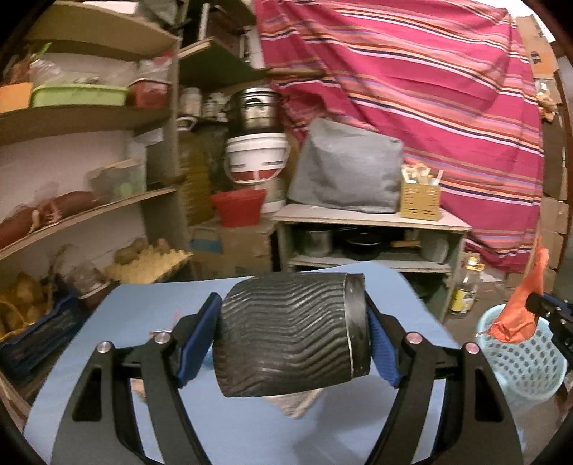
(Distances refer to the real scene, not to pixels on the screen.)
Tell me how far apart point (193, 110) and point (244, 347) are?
1.16m

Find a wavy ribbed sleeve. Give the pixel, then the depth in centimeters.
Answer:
(290, 332), 8.7 centimeters

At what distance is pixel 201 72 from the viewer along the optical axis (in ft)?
2.64

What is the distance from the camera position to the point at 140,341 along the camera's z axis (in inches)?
11.88

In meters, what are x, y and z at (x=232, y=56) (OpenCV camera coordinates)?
(-0.239, -0.788, 0.715)

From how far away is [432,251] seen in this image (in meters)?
0.79

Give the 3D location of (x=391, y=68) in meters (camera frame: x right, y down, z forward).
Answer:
(0.542, -0.858, 0.802)

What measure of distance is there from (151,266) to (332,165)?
31.37 inches

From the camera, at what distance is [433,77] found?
73.6cm

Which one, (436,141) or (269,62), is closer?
(436,141)

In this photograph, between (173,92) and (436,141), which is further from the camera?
(436,141)

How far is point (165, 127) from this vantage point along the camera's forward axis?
27.01 inches

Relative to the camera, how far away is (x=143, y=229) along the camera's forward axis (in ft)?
2.85

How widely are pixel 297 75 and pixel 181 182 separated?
33.95 inches

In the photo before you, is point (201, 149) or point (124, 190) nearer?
point (124, 190)

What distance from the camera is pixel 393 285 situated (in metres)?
0.44

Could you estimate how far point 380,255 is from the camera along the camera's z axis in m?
0.89

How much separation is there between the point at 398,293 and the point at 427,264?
50.9 cm
